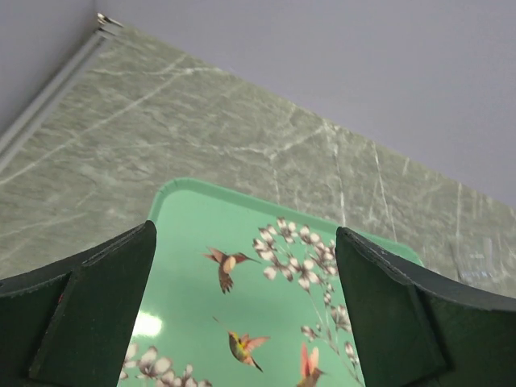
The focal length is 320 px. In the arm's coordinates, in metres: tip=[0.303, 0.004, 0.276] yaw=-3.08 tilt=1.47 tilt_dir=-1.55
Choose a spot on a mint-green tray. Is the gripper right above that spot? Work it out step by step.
Mint-green tray: at (180, 346)
Where the gripper would land: (163, 327)
Error right in the image ≈ 0.021 m
Error up in the image ≈ -0.018 m
Image right, in the arm's axes = (cos(yaw), sin(yaw)) = (cos(-3.08), sin(-3.08)) = (-0.998, -0.062)
Image up, in the arm's axes = (-sin(yaw), cos(yaw)) = (0.062, -0.998)
Move = error right · image right + error up · image up = 0.021 · (-0.998, -0.062) + (-0.018) · (0.062, -0.998) = (-0.022, 0.017) m
Target = tip + move = (0.303, 0.004) + (-0.022, 0.017) = (0.281, 0.021) m
Length of the move = √((-0.022)² + 0.017²) = 0.028 m
Lined up (within 0.02 m)? 0.028 ≥ 0.02, so no
